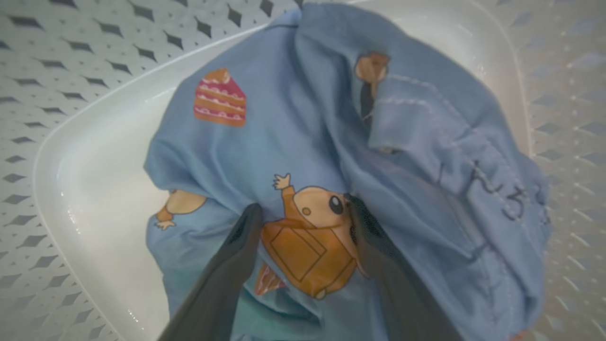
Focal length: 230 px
Checking: how far is point (554, 203) from my camera right now?
1) 8.5 inches
2) 5.4 inches
2
Can you tell how far point (554, 202) is from the camera?
1) 52.2 inches
2) 5.4 inches
3) 24.6 inches
4) 11.6 inches
2
What's the camera's distance to point (556, 195)?
1) 2.8 inches
2) 1.5 inches
3) 5.3 inches
4) 10.2 inches
3
Find the depth of point (545, 136).
1) 2.8 inches
2) 4.8 inches
2
